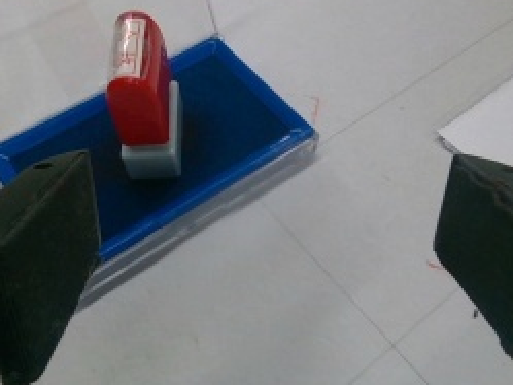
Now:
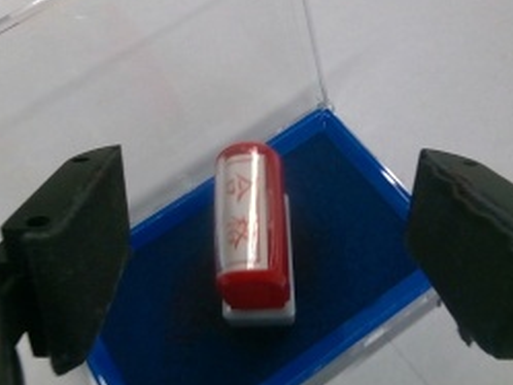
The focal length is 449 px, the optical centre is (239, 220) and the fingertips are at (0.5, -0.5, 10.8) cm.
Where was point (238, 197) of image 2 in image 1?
[124, 41]
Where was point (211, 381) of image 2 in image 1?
[110, 214]
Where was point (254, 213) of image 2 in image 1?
[134, 49]
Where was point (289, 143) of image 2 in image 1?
[185, 60]
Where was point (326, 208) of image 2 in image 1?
[213, 104]
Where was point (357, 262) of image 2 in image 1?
[233, 136]
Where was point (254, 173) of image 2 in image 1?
[138, 29]
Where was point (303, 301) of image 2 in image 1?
[188, 162]
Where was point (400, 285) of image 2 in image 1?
[263, 148]
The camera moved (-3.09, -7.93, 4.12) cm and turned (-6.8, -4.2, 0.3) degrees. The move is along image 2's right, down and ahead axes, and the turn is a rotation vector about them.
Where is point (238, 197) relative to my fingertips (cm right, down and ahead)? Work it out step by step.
Match in image 1: (124, 41)
Lens distortion: small
Corrected for the turn = (124, 41) rotated by (6.8, 4.2, -0.3) degrees = (152, -20)
Disparity in y = -20 - 197 = -217 px
Pixels from centre = -20 - 220 = -240 px
Depth = (focal length * move down - pixels from centre * move ahead) / disparity = (449 * (-7.93) - (-240) * 4.12) / (-217) = (-3560.57 - (-988.8)) / (-217) = -2571.77 / (-217) = 11.9 cm
Right of the camera = (x - centre x) * depth / focal length = (238 - 239) * 11.9 / 449 = 0.0 cm
Down from the camera = (y - centre y) * depth / focal length = (197 - 220) * 11.9 / 449 = -0.6 cm
Offset = (right, down, depth) - fingertips = (0.0, -0.6, 11.9) - (0.5, -0.5, 10.8) = (-0.5, -0.1, 1.1) cm
Between the fingers? maybe
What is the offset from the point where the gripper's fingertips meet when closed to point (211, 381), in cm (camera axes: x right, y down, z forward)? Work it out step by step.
Match in image 1: (110, 214)
Lens distortion: small
Corrected for the turn = (110, 214) rotated by (6.8, 4.2, -0.3) degrees = (144, 162)
Disparity in y = 162 - 381 = -219 px
Pixels from centre = 162 - 220 = -58 px
Depth = (focal length * move down - pixels from centre * move ahead) / disparity = (449 * (-7.93) - (-58) * 4.12) / (-219) = (-3560.57 - (-238.96)) / (-219) = -3321.61 / (-219) = 15.2 cm
Right of the camera = (x - centre x) * depth / focal length = (211 - 239) * 15.2 / 449 = -0.9 cm
Down from the camera = (y - centre y) * depth / focal length = (381 - 220) * 15.2 / 449 = 5.5 cm
Offset = (right, down, depth) - fingertips = (-0.9, 5.5, 15.2) - (0.5, -0.5, 10.8) = (-1.4, 6.0, 4.4) cm
Between the fingers? no
